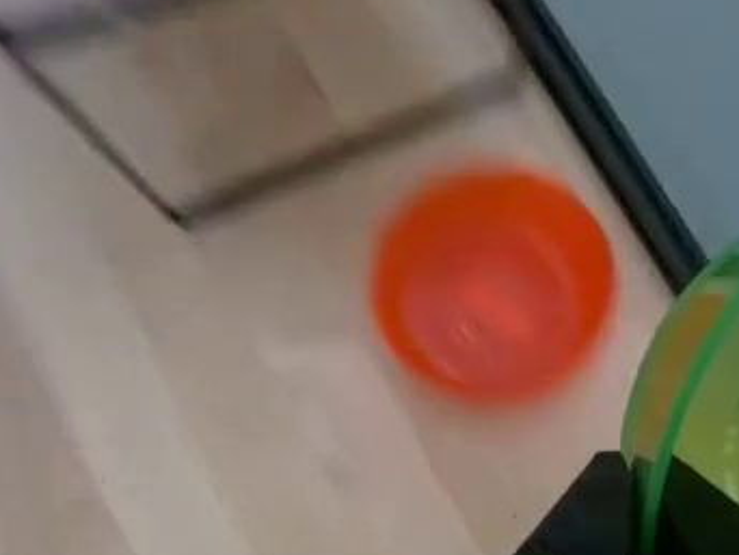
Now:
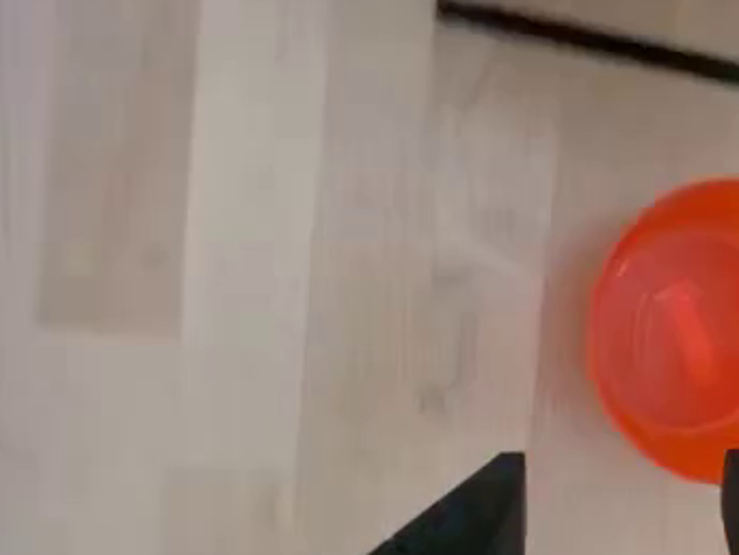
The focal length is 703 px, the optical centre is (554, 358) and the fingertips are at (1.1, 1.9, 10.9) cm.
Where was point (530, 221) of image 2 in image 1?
[331, 313]
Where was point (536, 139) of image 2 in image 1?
[304, 259]
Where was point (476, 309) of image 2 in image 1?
[327, 394]
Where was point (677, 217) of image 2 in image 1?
[415, 240]
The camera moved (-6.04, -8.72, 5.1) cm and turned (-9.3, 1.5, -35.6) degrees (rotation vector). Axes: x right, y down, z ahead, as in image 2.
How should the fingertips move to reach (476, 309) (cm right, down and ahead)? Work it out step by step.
Match in image 1: (327, 394)
Lens distortion: small
Corrected for the turn = (327, 394) rotated by (9.3, -1.5, 35.6) degrees = (360, 137)
Disparity in y = 137 - 309 = -172 px
Pixels from centre = 137 - 358 = -221 px
Depth = (focal length · move down - pixels from centre · move ahead) / disparity = (703 · (-8.72) - (-221) · 5.1) / (-172) = (-6130.16 - (-1127.1)) / (-172) = -5003.06 / (-172) = 29.1 cm
Right of the camera = (x - centre x) · depth / focal length = (476 - 554) · 29.1 / 703 = -3.2 cm
Down from the camera = (y - centre y) · depth / focal length = (309 - 358) · 29.1 / 703 = -2.0 cm
Offset = (right, down, depth) - fingertips = (-3.2, -2.0, 29.1) - (1.1, 1.9, 10.9) = (-4.3, -3.9, 18.2) cm
Between the fingers? no
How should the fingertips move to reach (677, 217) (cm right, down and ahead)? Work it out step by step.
Match in image 1: (415, 240)
Lens distortion: small
Corrected for the turn = (415, 240) rotated by (9.3, -1.5, 35.6) degrees = (525, 56)
Disparity in y = 56 - 217 = -161 px
Pixels from centre = 56 - 358 = -302 px
Depth = (focal length · move down - pixels from centre · move ahead) / disparity = (703 · (-8.72) - (-302) · 5.1) / (-161) = (-6130.16 - (-1540.2)) / (-161) = -4589.96 / (-161) = 28.5 cm
Right of the camera = (x - centre x) · depth / focal length = (677 - 554) · 28.5 / 703 = 5.0 cm
Down from the camera = (y - centre y) · depth / focal length = (217 - 358) · 28.5 / 703 = -5.7 cm
Offset = (right, down, depth) - fingertips = (5.0, -5.7, 28.5) - (1.1, 1.9, 10.9) = (3.9, -7.6, 17.6) cm
Between the fingers? no
